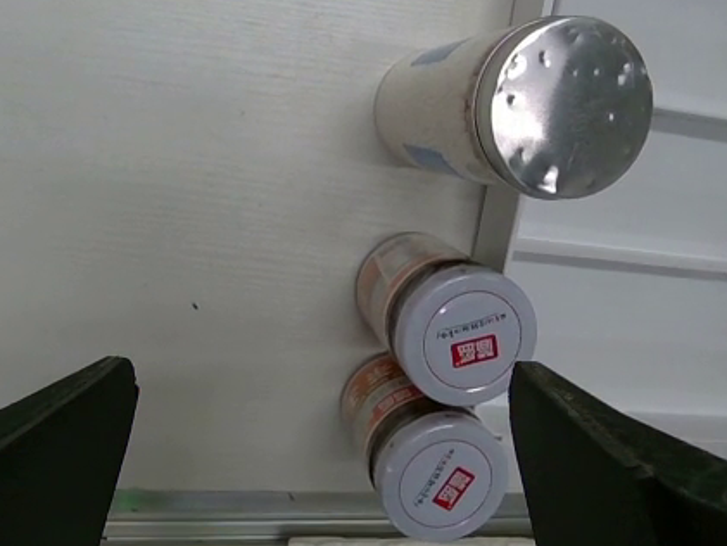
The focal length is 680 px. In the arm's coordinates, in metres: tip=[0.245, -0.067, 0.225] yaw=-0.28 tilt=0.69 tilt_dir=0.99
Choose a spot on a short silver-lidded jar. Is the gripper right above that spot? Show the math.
Short silver-lidded jar: pixel (537, 106)
Where the gripper would land: (240, 237)
Gap right in the image ≈ 0.082 m
Gap up in the image ≈ 0.060 m
Image right, in the arm's axes = (cos(yaw), sin(yaw)) = (cos(-0.28), sin(-0.28)) = (0.961, -0.276)
Image up, in the arm's axes = (-sin(yaw), cos(yaw)) = (0.276, 0.961)
Move = gap right * image right + gap up * image up = 0.082 * (0.961, -0.276) + 0.060 * (0.276, 0.961) = (0.095, 0.035) m
New position = tip + move = (0.245, -0.067) + (0.095, 0.035) = (0.340, -0.032) m
Distance to move = sqrt(0.095^2 + 0.035^2) = 0.101 m
Lined up (within 0.02 m)? 0.101 >= 0.02, so no
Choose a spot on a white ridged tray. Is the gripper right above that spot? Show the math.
White ridged tray: pixel (722, 292)
Where the gripper would land: (240, 237)
Gap right in the image ≈ 0.292 m
Gap up in the image ≈ -0.042 m
Image right, in the arm's axes = (cos(yaw), sin(yaw)) = (cos(-0.28), sin(-0.28)) = (0.961, -0.276)
Image up, in the arm's axes = (-sin(yaw), cos(yaw)) = (0.276, 0.961)
Move = gap right * image right + gap up * image up = 0.292 * (0.961, -0.276) + (-0.042) * (0.276, 0.961) = (0.269, -0.121) m
New position = tip + move = (0.245, -0.067) + (0.269, -0.121) = (0.514, -0.188) m
Distance to move = sqrt(0.269^2 + (-0.121)^2) = 0.295 m
Lined up (within 0.02 m)? 0.295 >= 0.02, so no
